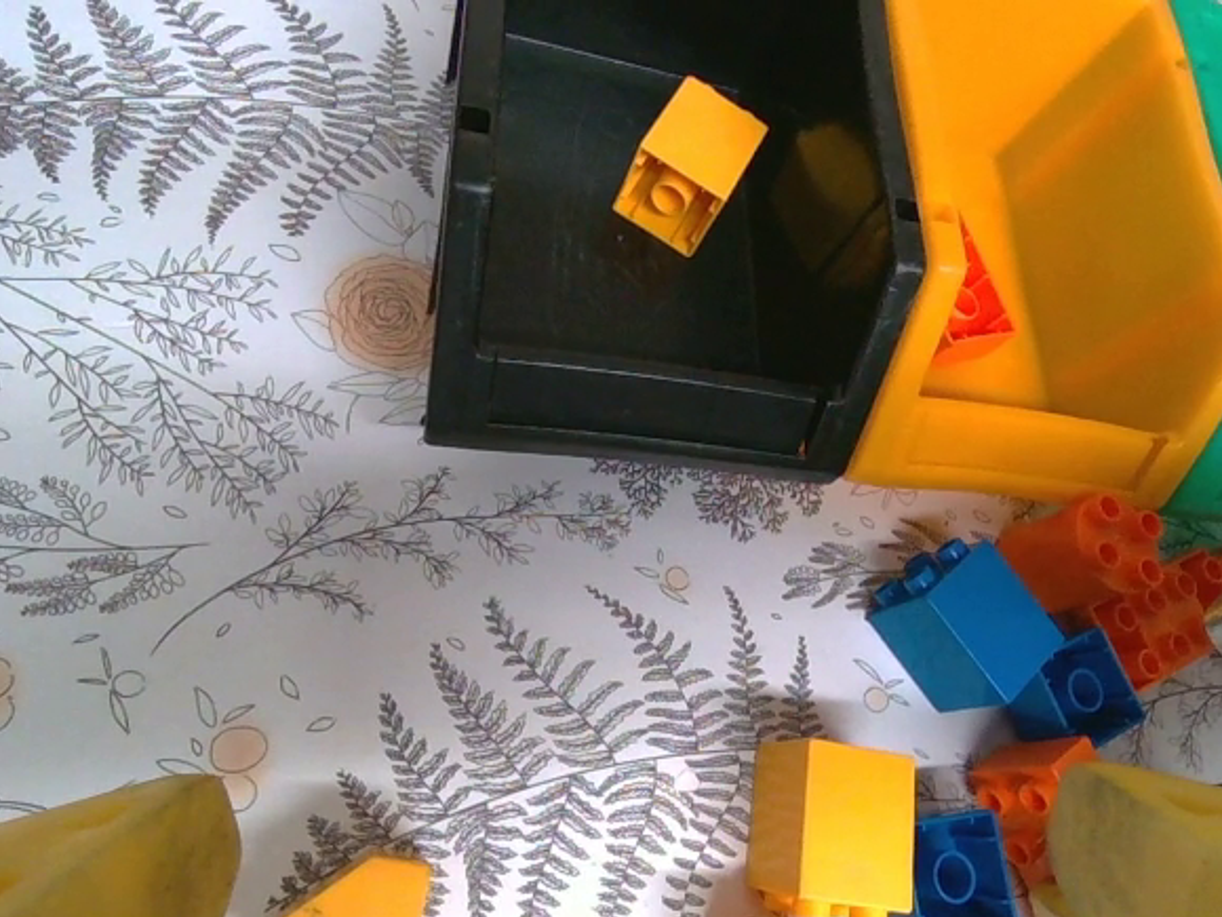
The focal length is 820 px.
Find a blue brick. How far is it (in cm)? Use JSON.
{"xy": [959, 620], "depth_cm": 23.5}
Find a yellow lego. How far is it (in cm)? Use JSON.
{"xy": [696, 152], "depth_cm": 25.6}
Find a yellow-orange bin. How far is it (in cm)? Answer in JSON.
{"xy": [1056, 138], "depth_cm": 32.0}
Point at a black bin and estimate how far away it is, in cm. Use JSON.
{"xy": [561, 95], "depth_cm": 28.8}
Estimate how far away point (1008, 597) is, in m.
0.242
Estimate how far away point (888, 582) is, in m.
0.258
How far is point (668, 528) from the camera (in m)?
0.252
